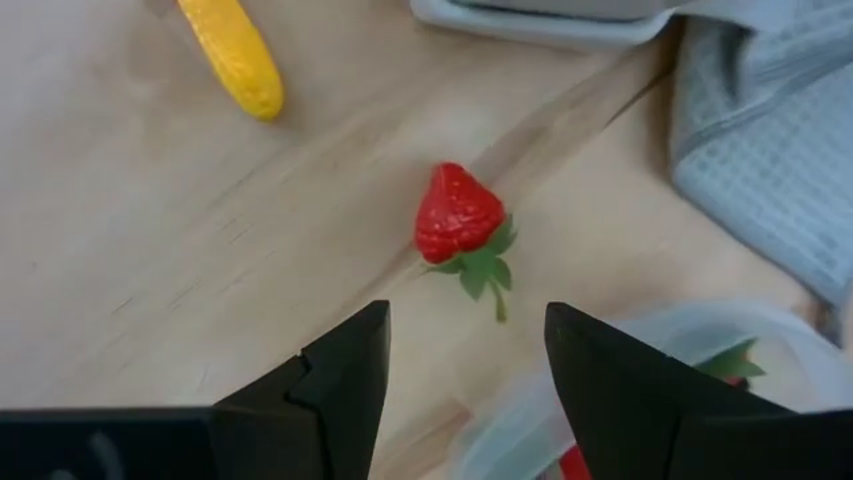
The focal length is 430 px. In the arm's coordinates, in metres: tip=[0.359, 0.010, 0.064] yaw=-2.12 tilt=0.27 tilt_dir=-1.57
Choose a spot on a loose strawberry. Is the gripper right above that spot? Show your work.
Loose strawberry: pixel (457, 212)
Going straight down, the gripper lands at: (419, 261)
Offset right in the image ≈ 0.007 m
Offset up in the image ≈ 0.023 m
Image right, in the arm's axes = (cos(yaw), sin(yaw)) = (cos(-2.12), sin(-2.12)) = (-0.522, -0.853)
Image up, in the arm's axes = (-sin(yaw), cos(yaw)) = (0.853, -0.522)
Move = offset right · image right + offset up · image up = 0.007 · (-0.522, -0.853) + 0.023 · (0.853, -0.522) = (0.016, -0.018) m
New position = tip + move = (0.359, 0.010) + (0.016, -0.018) = (0.375, -0.008) m
Length of the move = √(0.016² + (-0.018)²) = 0.024 m
Lined up (within 0.02 m)? 0.024 ≥ 0.02, so no
